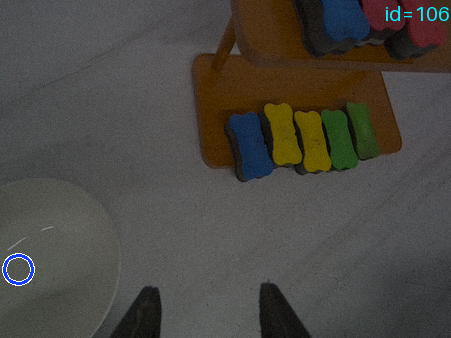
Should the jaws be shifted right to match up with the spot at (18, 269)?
No
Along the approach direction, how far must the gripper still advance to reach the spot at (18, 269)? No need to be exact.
About 90 millimetres
